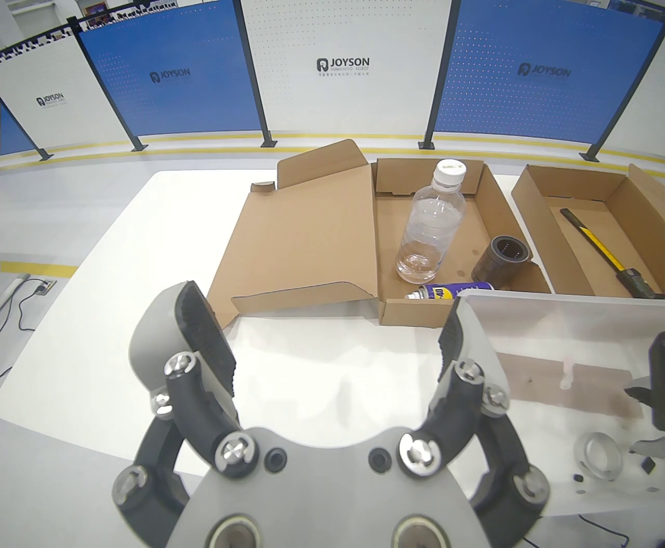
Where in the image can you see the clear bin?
[550, 297]

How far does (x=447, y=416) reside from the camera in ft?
0.231

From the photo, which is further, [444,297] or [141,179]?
[141,179]

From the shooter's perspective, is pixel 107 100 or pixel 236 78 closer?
pixel 236 78

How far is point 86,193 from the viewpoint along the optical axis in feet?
6.911

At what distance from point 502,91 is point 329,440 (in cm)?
261.2

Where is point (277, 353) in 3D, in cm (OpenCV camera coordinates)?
(-6.9, 9.5, 34.3)

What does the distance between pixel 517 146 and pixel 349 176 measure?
244.7 centimetres

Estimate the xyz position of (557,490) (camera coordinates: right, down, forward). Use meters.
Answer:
(0.246, 0.220, 0.233)

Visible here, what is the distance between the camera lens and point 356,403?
11.86 inches

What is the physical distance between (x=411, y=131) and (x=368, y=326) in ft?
7.795

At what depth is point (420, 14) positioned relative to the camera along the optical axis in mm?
1519

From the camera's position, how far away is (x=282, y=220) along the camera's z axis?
46.2cm

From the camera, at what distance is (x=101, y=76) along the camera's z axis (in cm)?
201.6

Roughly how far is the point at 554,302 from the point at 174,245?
0.601 metres

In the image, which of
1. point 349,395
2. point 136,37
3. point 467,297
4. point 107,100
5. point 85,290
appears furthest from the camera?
point 107,100

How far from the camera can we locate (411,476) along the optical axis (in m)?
0.056

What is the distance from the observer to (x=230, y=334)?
0.364 meters
